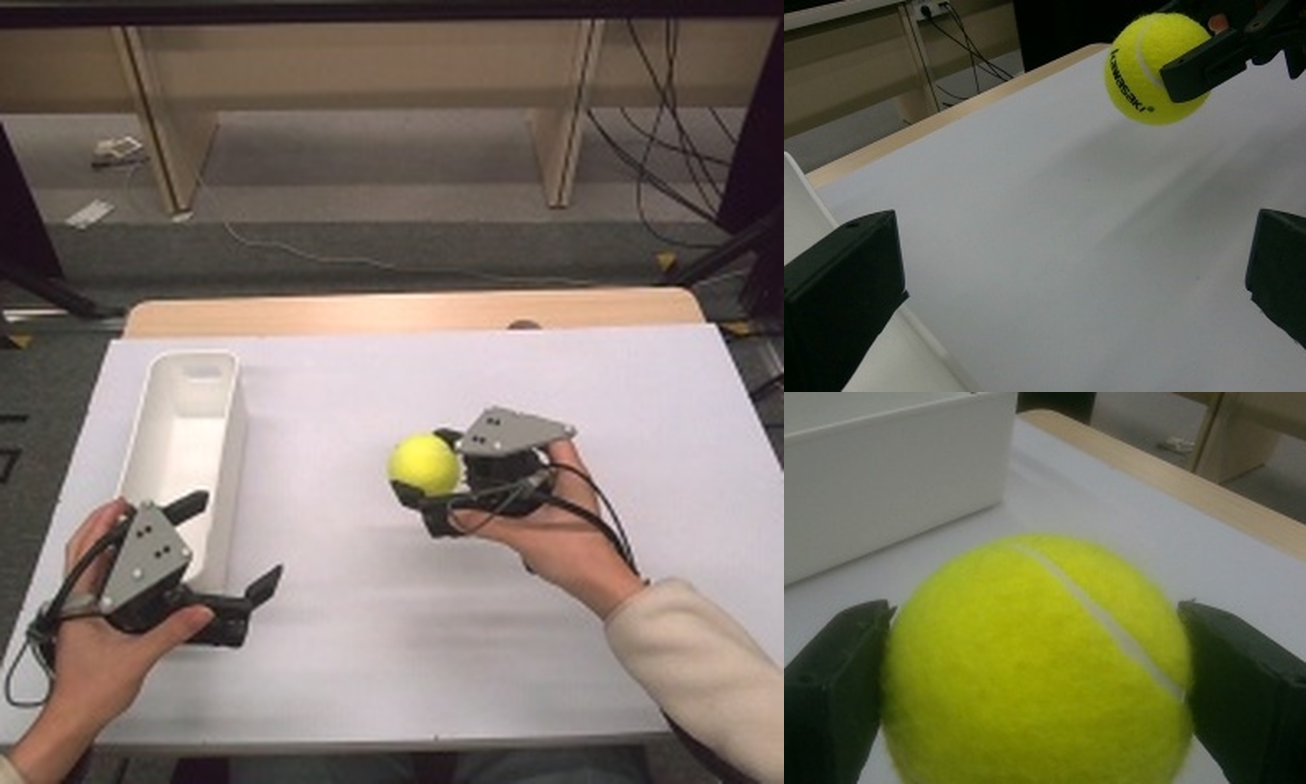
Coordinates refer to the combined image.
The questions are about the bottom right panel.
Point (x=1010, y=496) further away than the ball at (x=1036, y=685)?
Yes.
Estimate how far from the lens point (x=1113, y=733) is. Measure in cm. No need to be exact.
Its depth is about 6 centimeters.
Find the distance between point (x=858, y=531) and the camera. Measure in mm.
It's about 274 millimeters away.
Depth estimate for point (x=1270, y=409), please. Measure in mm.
About 1515 millimeters from the camera.
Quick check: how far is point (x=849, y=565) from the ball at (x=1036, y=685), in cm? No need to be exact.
Looks like 26 centimeters.
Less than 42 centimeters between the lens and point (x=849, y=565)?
Yes.
